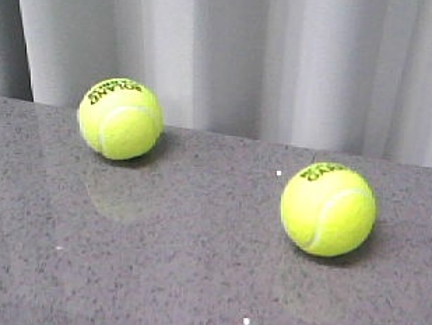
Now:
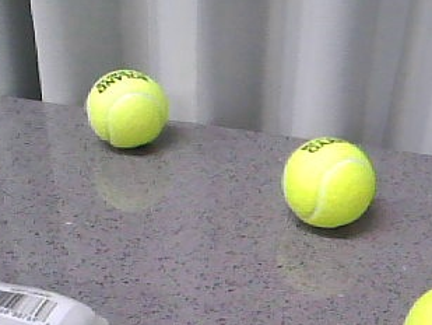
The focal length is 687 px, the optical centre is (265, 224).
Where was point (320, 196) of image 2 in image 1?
[319, 228]
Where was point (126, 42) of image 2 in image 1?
[120, 42]
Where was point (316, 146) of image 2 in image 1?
[315, 174]
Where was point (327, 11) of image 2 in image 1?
[330, 20]
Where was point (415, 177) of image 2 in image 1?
[417, 194]
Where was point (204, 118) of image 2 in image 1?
[201, 123]
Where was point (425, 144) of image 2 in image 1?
[428, 155]
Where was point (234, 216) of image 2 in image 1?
[229, 240]
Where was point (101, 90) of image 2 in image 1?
[93, 101]
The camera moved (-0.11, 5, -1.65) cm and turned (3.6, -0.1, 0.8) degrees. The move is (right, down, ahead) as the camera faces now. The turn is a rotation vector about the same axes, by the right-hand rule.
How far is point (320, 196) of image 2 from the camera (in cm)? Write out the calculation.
In image 1: (319, 228)
Lens distortion: small
Corrected for the turn = (319, 228) rotated by (-3.6, 0.1, -0.8) degrees = (321, 270)
Shift in y = 270 - 196 = 74 px
Pixels from centre = 270 - 224 = 46 px
Depth = (focal length * move down - pixels from centre * move ahead) / shift = (687 * 5 - 46 * (-1.65)) / 74 = (3435 - (-75.9)) / 74 = 3510.9 / 74 = 47.4 cm
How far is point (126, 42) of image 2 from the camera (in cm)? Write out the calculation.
In image 1: (120, 42)
Lens distortion: small
Corrected for the turn = (120, 42) rotated by (-3.6, 0.1, -0.8) degrees = (121, 90)
Shift in y = 90 - 42 = 48 px
Pixels from centre = 90 - 224 = -134 px
Depth = (focal length * move down - pixels from centre * move ahead) / shift = (687 * 5 - (-134) * (-1.65)) / 48 = (3435 - 221.1) / 48 = 3213.9 / 48 = 67.0 cm
